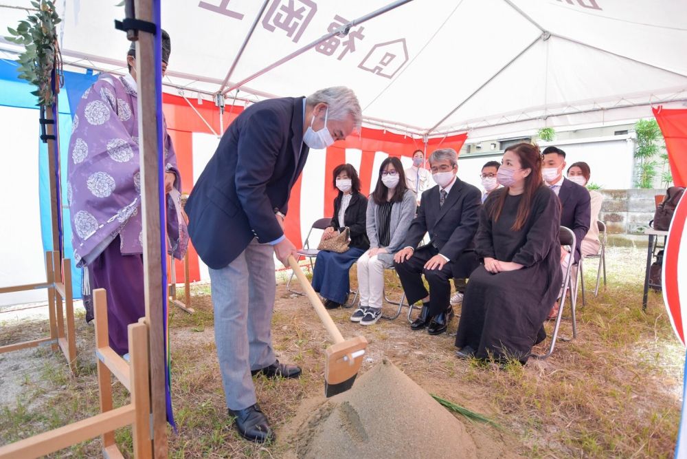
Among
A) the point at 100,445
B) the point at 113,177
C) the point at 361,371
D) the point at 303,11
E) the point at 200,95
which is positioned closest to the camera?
the point at 100,445

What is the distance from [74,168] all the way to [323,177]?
11.9 feet

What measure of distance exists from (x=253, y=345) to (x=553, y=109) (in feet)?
18.1

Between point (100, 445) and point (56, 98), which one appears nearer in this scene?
point (100, 445)

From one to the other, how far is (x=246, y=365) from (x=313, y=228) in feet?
10.6

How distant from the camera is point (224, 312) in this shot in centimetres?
157

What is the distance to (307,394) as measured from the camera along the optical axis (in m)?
1.97

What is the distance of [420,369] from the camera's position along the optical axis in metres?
2.37

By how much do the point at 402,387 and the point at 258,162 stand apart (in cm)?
106

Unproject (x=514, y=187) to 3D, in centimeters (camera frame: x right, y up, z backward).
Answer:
(123, 30, -264)

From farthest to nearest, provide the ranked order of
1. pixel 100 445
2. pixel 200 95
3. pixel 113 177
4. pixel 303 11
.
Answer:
pixel 200 95 > pixel 303 11 > pixel 113 177 > pixel 100 445

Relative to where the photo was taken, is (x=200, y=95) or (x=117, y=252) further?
(x=200, y=95)

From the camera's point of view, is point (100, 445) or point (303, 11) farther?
point (303, 11)

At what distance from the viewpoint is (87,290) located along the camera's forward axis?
7.43 ft

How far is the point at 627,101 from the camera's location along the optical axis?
4906 millimetres

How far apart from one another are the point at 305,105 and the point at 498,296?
1.70 m

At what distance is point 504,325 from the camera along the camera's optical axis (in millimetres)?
2381

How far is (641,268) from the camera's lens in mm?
5789

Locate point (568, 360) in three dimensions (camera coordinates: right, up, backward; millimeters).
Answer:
(1536, -896, -2518)

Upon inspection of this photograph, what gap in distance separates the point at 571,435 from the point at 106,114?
276 cm

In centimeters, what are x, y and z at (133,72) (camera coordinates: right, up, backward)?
(-109, 81, -192)

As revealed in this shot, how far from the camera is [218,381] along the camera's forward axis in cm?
210

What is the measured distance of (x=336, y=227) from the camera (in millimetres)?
4289
